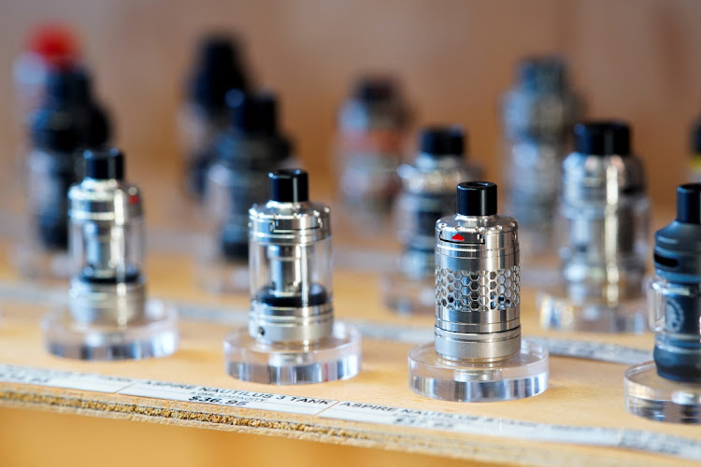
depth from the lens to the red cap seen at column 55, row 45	765mm.
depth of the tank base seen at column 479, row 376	484mm.
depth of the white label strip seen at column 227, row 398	489mm.
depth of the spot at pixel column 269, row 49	805mm.
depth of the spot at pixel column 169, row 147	841mm.
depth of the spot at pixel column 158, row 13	821mm.
